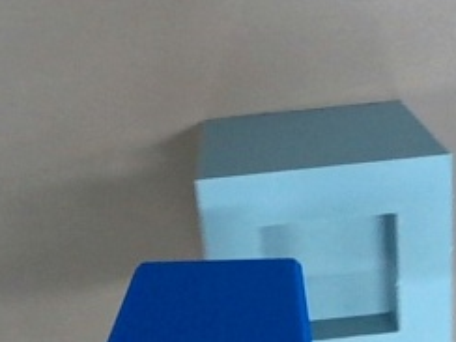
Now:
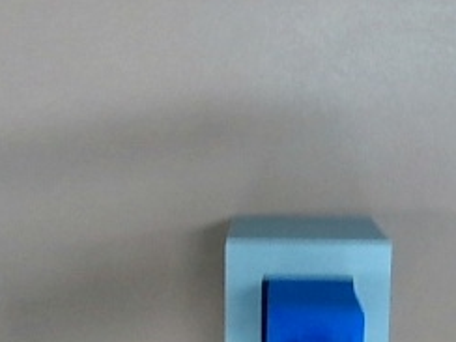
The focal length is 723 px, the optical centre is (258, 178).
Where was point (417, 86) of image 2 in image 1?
out of view
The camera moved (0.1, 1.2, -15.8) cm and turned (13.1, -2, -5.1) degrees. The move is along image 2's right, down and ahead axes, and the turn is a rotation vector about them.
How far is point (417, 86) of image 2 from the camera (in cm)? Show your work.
Same point in image 1: out of view, so can't triangulate
Depth ≈ 47.0 cm
